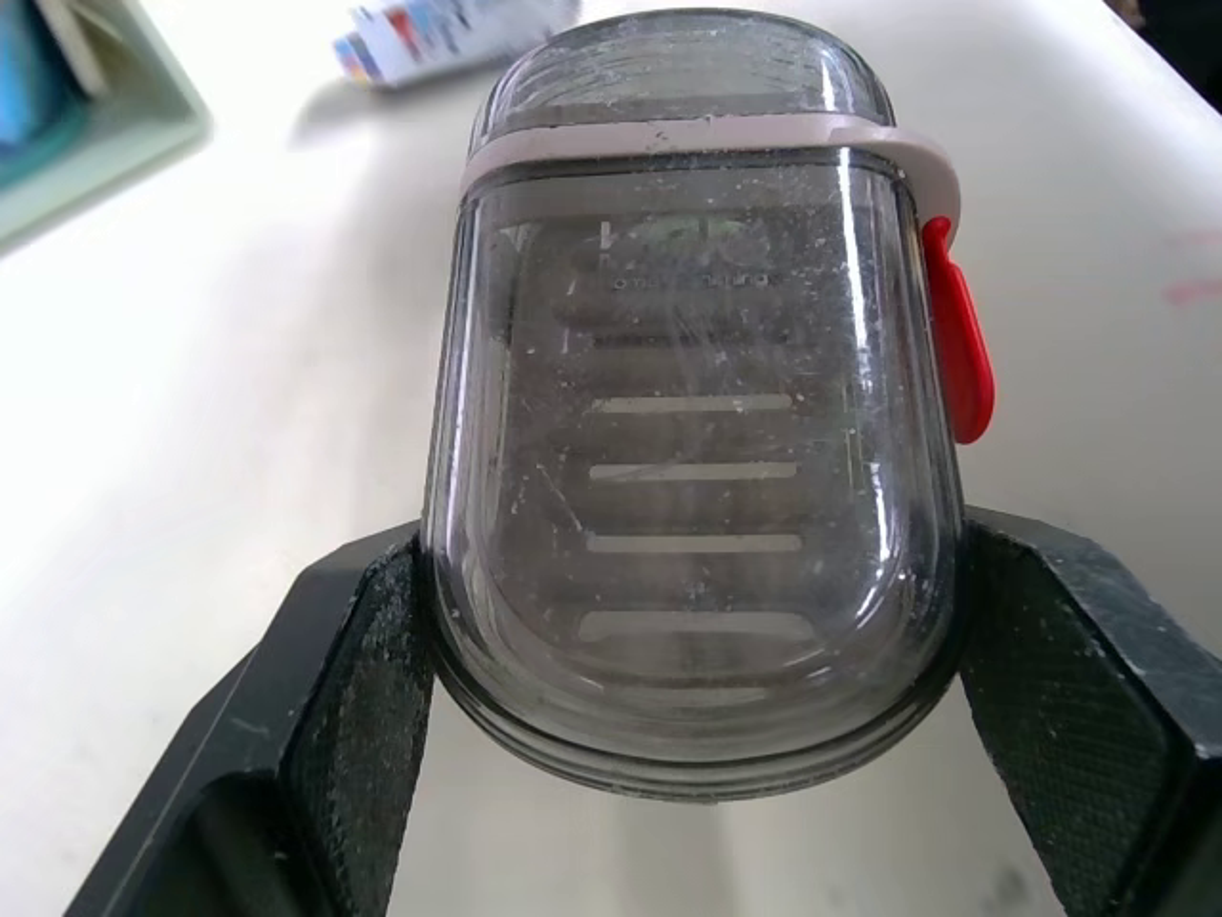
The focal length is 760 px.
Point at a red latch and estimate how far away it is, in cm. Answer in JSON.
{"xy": [961, 354], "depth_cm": 9.7}
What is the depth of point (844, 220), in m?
0.091
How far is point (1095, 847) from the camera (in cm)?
6.6
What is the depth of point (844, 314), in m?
0.088
